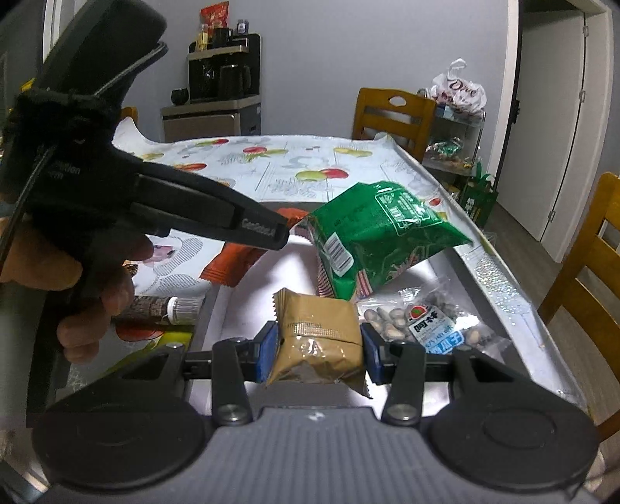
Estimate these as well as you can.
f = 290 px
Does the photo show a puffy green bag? yes
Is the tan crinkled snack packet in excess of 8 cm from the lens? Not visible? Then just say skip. yes
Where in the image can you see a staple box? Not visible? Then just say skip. skip
